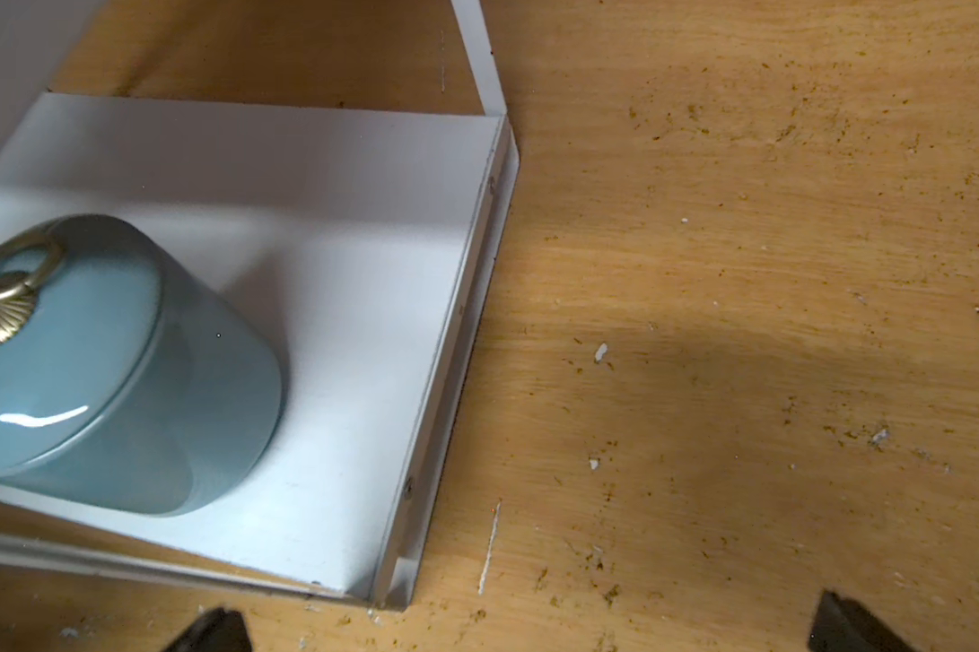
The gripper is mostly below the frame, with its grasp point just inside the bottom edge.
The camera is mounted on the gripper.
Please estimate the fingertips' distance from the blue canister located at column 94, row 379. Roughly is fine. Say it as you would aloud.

Thirteen centimetres

